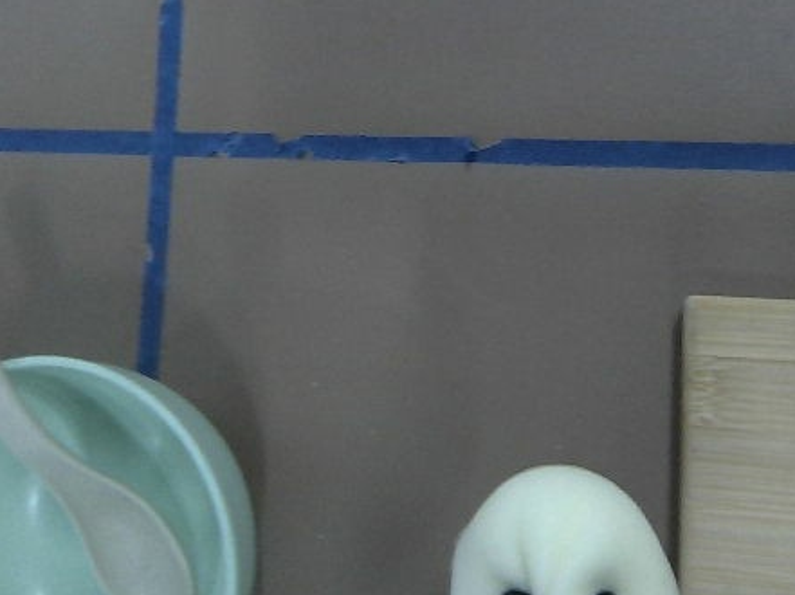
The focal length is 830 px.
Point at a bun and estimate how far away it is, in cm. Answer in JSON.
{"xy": [563, 541], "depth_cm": 18.2}
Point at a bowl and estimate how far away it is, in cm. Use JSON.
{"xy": [220, 502], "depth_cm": 26.4}
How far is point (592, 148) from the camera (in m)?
0.306
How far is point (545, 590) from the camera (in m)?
0.175
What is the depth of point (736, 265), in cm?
29.3
